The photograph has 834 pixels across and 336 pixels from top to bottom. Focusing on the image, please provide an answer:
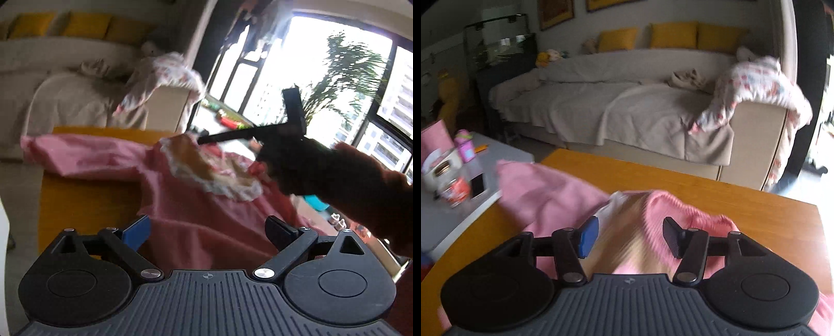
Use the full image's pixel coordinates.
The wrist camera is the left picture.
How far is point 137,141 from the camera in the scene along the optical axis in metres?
0.422

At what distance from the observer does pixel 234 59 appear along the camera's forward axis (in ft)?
10.885

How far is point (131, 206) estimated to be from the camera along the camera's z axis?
10.28 inches

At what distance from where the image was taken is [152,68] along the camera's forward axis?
0.814 metres

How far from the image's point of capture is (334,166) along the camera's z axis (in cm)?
27.5

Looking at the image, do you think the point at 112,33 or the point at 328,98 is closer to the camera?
the point at 112,33

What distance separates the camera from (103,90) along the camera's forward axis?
89.8 cm

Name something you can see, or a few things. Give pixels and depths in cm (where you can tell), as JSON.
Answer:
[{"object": "beige lace-edged bib", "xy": [204, 168]}, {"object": "yellow wooden table", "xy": [85, 202], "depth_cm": 22.8}]

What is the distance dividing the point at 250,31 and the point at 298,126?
2.856 metres

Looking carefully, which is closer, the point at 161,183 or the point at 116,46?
the point at 161,183

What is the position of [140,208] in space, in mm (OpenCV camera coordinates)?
(-94, 52, 259)

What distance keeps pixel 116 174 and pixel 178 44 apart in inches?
50.78

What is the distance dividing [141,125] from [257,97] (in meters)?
2.498

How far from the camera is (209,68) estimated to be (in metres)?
1.440

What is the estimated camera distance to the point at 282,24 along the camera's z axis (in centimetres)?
174.8

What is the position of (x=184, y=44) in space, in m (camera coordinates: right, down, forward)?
(-0.155, -0.878, 1.127)

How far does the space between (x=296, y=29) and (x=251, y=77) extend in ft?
4.064

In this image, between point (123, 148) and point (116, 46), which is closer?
point (123, 148)
